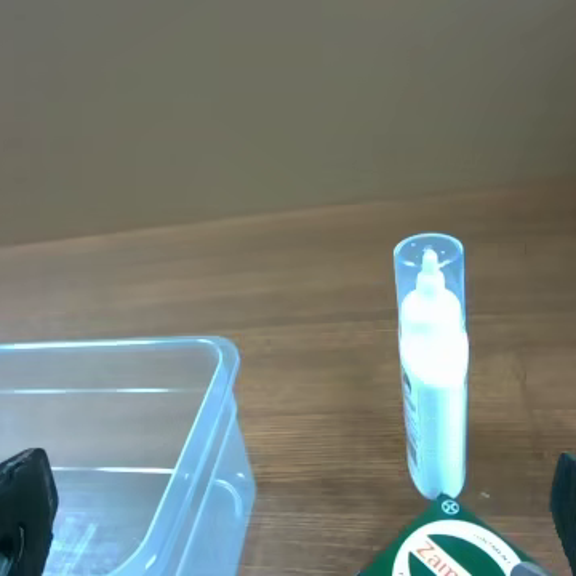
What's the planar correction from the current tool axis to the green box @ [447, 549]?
Approximately 5.6 cm right and 12.4 cm down.
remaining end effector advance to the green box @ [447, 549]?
Roughly 8.4 cm ahead of the tips.
